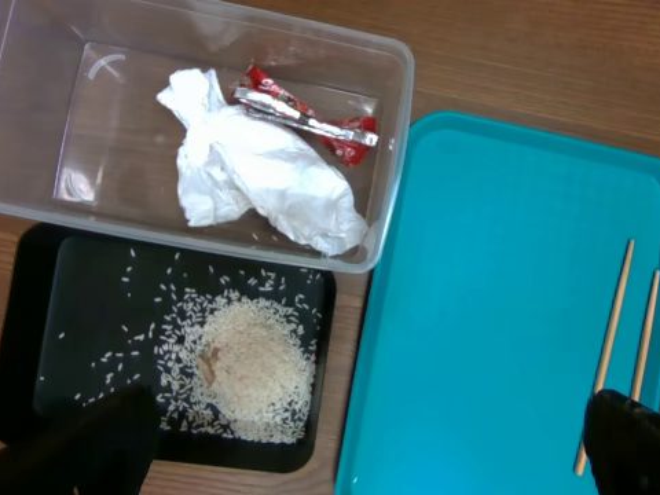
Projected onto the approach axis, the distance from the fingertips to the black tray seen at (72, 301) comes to 11in.
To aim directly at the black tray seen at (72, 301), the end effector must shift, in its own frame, down.
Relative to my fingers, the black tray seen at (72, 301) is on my left.
